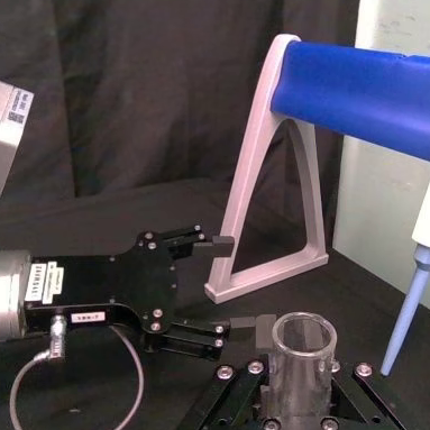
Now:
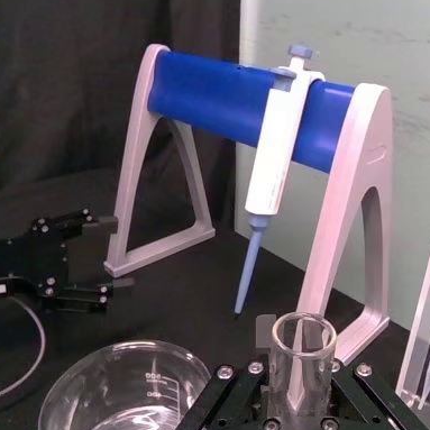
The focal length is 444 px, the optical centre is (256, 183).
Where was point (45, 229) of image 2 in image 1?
[152, 246]
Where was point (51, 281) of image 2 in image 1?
[157, 313]
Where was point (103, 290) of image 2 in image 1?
[219, 330]
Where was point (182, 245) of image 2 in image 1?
[290, 271]
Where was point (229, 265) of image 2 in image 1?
[348, 301]
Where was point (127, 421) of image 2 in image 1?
out of view
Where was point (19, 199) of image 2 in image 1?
[116, 205]
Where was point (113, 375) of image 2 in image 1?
out of view
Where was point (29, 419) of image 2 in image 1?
out of view
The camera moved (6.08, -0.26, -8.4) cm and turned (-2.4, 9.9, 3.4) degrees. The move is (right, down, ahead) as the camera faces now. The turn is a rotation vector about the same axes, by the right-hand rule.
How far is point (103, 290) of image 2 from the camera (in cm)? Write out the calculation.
In image 1: (219, 330)
Lens distortion: small
Without the rotation = (219, 330) rotated by (2.4, -9.9, -3.4) degrees = (149, 318)
Parallax in x = 149 - 103 = 46 px
Pixels from centre = 149 - 256 = -107 px
Depth = (focal length * move right - pixels from centre * move ahead) / parallax = (444 * 6.08 - (-107) * (-8.4)) / 46 = (2699.52 - 898.8) / 46 = 1800.72 / 46 = 39.1 cm
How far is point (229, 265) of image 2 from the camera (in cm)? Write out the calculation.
In image 1: (348, 301)
Lens distortion: small
Without the rotation = (348, 301) rotated by (2.4, -9.9, -3.4) degrees = (276, 276)
Parallax in x = 276 - 229 = 47 px
Pixels from centre = 276 - 256 = 20 px
Depth = (focal length * move right - pixels from centre * move ahead) / parallax = (444 * 6.08 - 20 * (-8.4)) / 47 = (2699.52 - (-168)) / 47 = 2867.52 / 47 = 61.0 cm
